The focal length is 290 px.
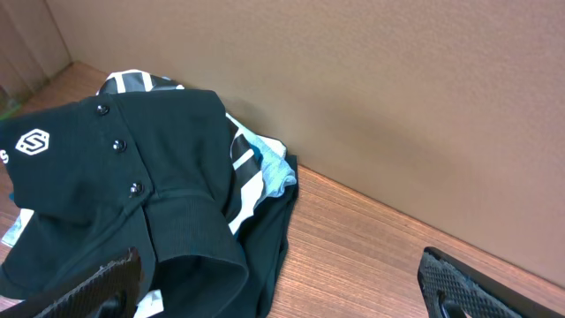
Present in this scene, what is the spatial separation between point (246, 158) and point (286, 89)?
0.098 metres

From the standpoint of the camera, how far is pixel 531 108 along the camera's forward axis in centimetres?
25.0

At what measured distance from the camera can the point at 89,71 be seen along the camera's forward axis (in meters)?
0.495

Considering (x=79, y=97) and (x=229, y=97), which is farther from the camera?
(x=79, y=97)

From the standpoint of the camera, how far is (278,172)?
0.397 m

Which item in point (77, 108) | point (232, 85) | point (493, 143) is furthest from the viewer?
point (232, 85)

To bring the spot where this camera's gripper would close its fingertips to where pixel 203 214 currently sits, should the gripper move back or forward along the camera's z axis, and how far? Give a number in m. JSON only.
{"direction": "forward", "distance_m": 0.151}

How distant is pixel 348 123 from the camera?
1.176 ft

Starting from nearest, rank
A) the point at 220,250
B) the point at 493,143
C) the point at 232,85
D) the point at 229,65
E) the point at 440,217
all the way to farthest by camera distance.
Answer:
1. the point at 220,250
2. the point at 493,143
3. the point at 229,65
4. the point at 232,85
5. the point at 440,217

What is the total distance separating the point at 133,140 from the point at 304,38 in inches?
7.44

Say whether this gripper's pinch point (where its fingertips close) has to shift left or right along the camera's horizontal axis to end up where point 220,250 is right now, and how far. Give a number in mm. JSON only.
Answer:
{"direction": "left", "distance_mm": 50}

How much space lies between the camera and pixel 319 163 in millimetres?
467

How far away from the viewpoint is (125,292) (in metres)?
0.085

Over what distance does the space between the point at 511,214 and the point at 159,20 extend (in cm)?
52.6

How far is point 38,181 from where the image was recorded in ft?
0.760

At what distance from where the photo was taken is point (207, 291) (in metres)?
0.275

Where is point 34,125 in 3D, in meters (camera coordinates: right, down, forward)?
(-0.212, -0.029, 0.242)

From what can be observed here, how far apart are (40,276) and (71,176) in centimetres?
8.7

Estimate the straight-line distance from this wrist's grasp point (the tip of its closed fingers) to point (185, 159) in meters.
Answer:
0.199

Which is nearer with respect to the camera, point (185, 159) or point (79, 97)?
point (185, 159)

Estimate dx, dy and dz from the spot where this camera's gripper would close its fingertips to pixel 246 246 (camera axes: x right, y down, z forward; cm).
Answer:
(-4.6, 7.9, 27.6)

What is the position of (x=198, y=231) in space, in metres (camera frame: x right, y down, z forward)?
(-0.068, 0.058, 0.231)

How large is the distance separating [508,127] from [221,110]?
0.291 metres

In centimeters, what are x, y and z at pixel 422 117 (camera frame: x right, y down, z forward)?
(14.9, -4.6, 30.5)

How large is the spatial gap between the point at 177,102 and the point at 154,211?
0.113m

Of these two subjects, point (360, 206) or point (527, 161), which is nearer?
point (527, 161)

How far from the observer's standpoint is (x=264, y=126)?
17.27 inches
